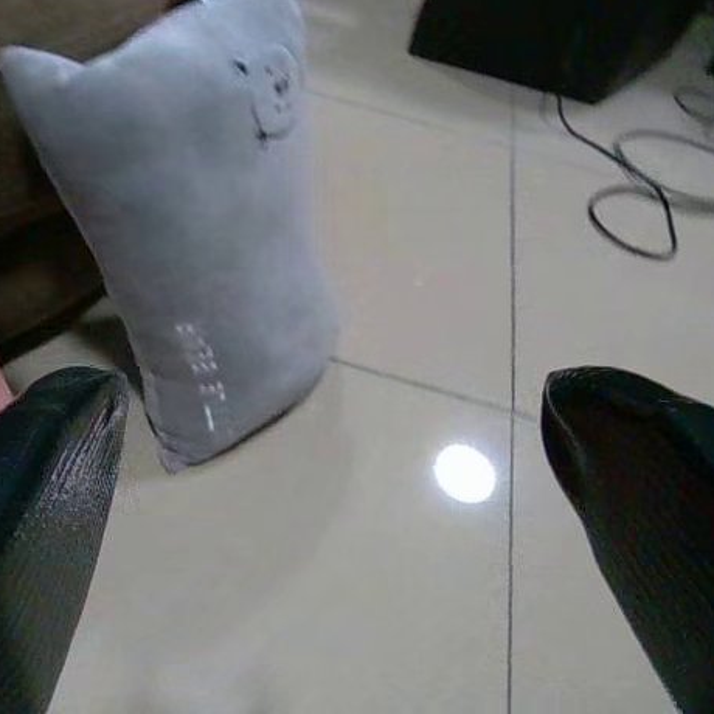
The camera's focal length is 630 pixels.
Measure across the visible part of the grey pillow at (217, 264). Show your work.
True size ~ 37.5 cm
Edge pixels: (151, 26), (262, 425)
Size in the image = sqrt((262 - 151)**2 + (425 - 26)**2) = 414 px
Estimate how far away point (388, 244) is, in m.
0.89
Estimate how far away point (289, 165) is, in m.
0.54
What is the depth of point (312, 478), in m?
0.65
